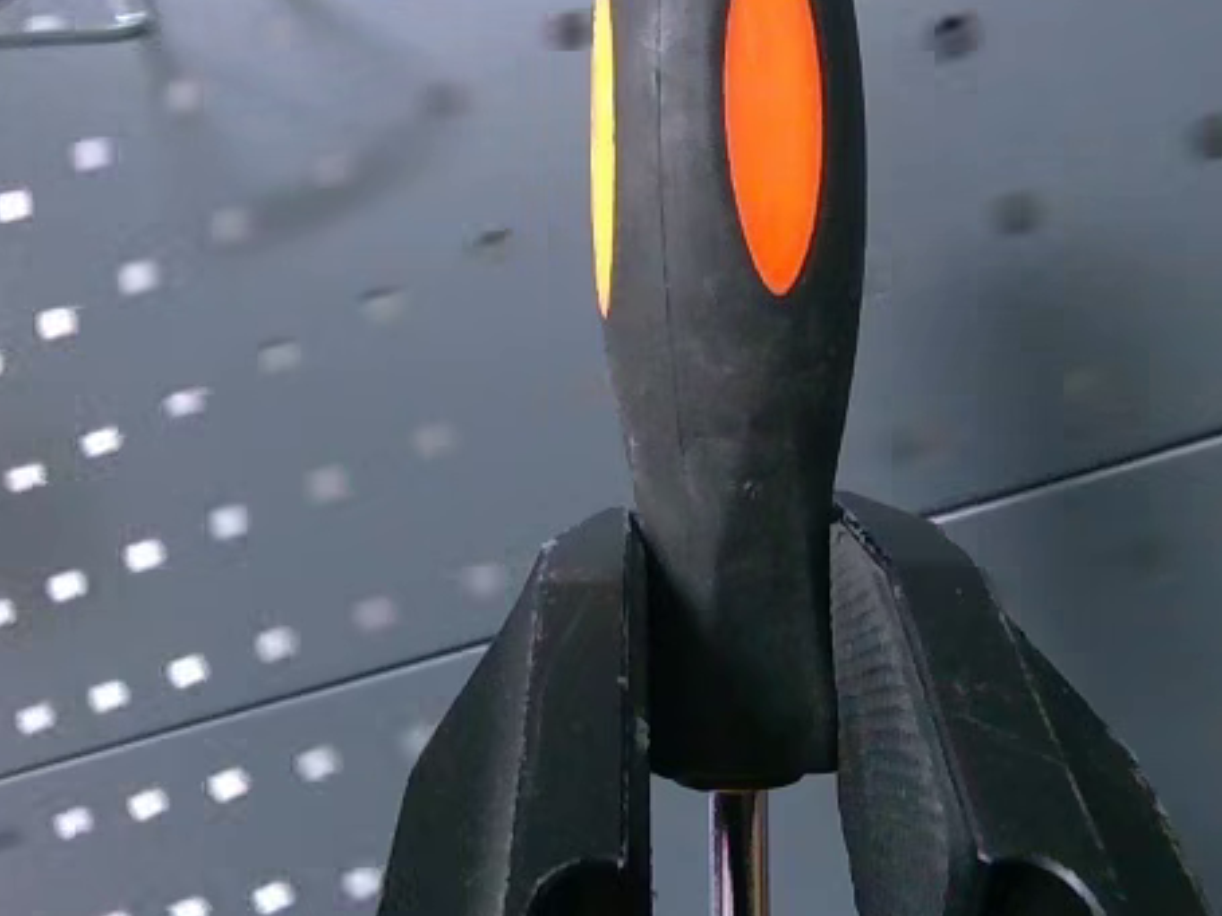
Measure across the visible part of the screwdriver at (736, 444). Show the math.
Actual size ≈ 1.8 cm
Endpoints: (624, 444), (839, 444)
Apparent size = 839 − 624 = 215 px
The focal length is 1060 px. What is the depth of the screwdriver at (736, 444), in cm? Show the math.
Depth = focal length × actual size / apparent size = 1060 × 1.8 / 215 = 8.9 cm
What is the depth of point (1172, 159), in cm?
14.7
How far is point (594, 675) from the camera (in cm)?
7.1
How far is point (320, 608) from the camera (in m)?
0.194
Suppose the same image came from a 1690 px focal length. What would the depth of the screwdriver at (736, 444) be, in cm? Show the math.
Depth = focal length × actual size / apparent size = 1690 × 1.8 / 215 = 14.1 cm
